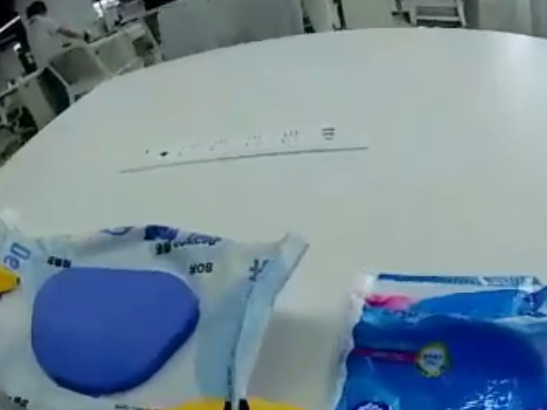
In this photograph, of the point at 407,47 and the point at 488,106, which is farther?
the point at 407,47

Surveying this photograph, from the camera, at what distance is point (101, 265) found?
0.191 metres

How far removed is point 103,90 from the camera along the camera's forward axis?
0.875 metres

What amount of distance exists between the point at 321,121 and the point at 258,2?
735 mm

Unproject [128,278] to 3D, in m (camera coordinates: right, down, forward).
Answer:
(-0.079, 0.039, 0.175)

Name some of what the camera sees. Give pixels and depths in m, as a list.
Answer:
- blue tissue pack (458,369): 0.142 m

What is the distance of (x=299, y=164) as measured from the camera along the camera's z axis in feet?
1.085

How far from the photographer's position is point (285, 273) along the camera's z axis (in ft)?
0.501

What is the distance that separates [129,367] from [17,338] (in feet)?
0.291

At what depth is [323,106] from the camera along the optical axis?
1.405 ft

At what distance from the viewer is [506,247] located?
0.677 feet

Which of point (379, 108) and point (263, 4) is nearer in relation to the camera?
point (379, 108)

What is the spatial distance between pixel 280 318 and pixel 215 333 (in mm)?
65

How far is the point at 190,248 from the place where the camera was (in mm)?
183

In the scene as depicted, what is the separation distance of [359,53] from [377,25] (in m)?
2.509

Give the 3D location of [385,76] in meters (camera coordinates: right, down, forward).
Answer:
(0.173, -0.195, 0.485)

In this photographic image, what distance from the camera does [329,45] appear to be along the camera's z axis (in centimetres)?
68.4

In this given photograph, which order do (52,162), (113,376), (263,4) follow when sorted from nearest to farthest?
(113,376) < (52,162) < (263,4)
